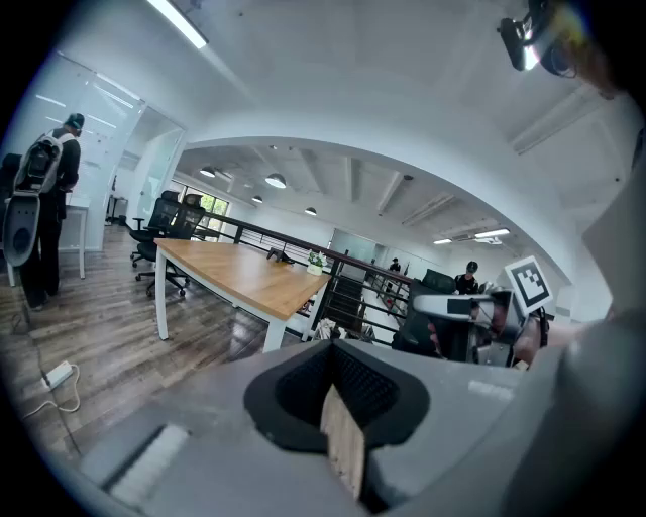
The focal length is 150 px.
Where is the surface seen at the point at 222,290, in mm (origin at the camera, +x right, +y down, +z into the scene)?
(-412, 112, 532)

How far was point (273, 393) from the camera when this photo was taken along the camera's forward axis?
51mm

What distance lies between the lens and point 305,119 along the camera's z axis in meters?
1.278

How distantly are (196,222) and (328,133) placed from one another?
1651 mm

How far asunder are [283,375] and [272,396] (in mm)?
14

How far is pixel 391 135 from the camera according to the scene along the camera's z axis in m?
1.149

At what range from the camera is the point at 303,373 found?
0.246 feet

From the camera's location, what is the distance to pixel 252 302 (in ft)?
1.646

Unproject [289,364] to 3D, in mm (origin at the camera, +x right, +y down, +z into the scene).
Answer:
(-21, 56, 73)

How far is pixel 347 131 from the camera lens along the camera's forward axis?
47.88 inches

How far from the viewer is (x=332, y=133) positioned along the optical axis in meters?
1.241

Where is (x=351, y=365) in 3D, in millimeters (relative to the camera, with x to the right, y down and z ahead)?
(15, 62, 82)

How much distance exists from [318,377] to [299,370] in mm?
24

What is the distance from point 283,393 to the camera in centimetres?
5.9

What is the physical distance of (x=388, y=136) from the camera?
1.155 metres
